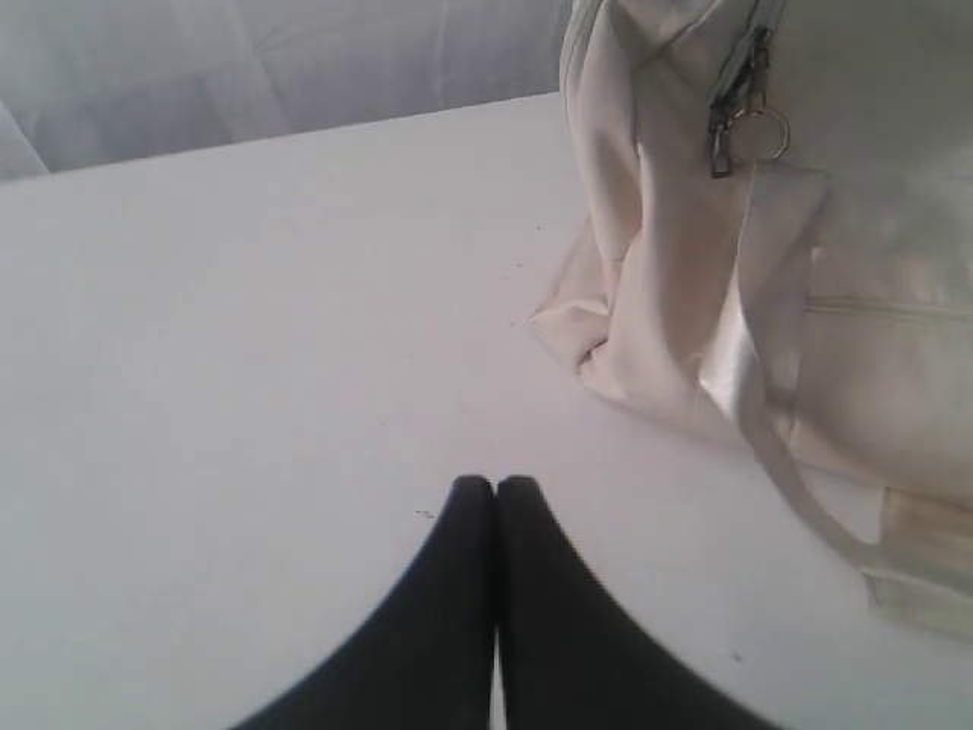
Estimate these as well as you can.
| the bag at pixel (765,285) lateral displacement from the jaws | 108 millimetres to the right |
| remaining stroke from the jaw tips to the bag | 179 millimetres |
